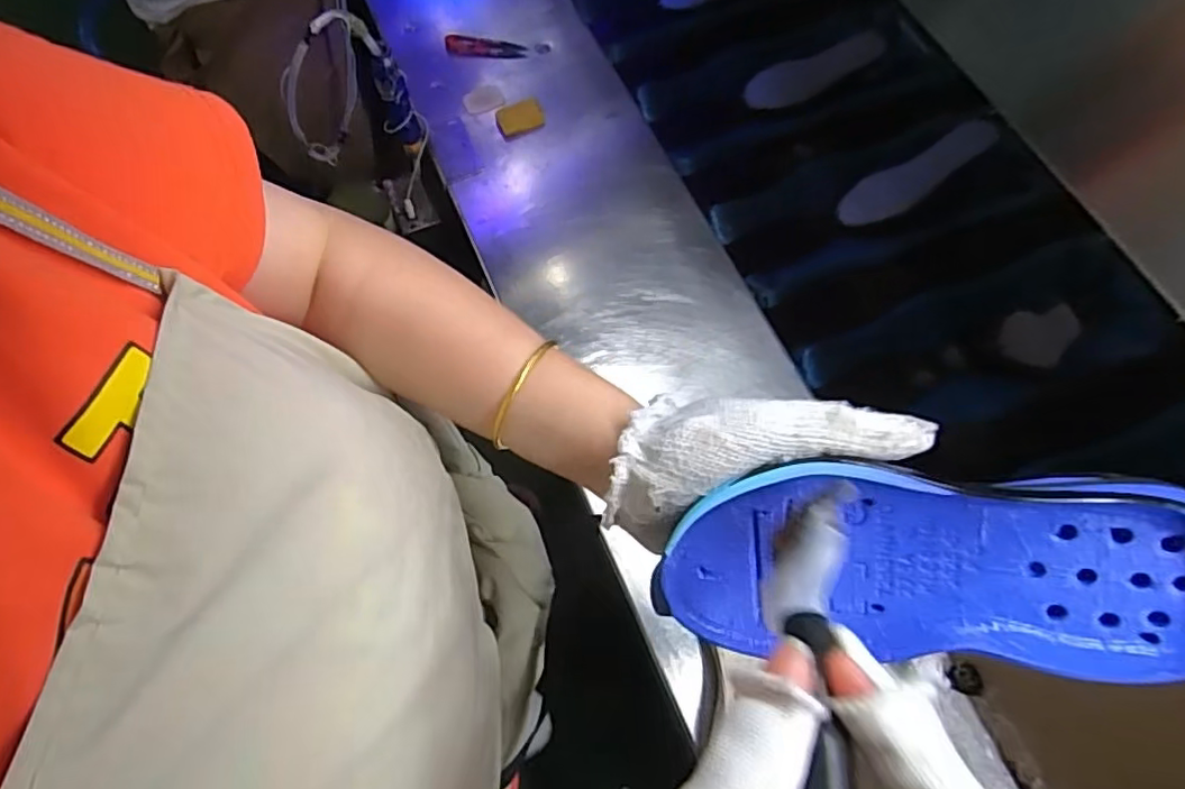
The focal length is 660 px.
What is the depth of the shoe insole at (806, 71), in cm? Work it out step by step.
Edges: (743, 100), (886, 47)
True size parallel to the image plane ≈ 18.6 cm
Apparent size = sqrt((886 - 743)^2 + (100 - 47)^2) = 153 px
Depth = focal length * true size / apparent size = 660 * 18.6 / 153 = 80.2 cm
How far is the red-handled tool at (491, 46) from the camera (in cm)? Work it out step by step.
Edges: (444, 44), (527, 54)
True size parallel to the image plane ≈ 10.4 cm
Apparent size = sqrt((527 - 444)^2 + (54 - 44)^2) = 84 px
Depth = focal length * true size / apparent size = 660 * 10.4 / 84 = 81.7 cm
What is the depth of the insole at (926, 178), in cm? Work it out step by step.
Edges: (838, 220), (999, 130)
True size parallel to the image plane ≈ 20.3 cm
Apparent size = sqrt((999 - 838)^2 + (220 - 130)^2) = 184 px
Depth = focal length * true size / apparent size = 660 * 20.3 / 184 = 72.8 cm
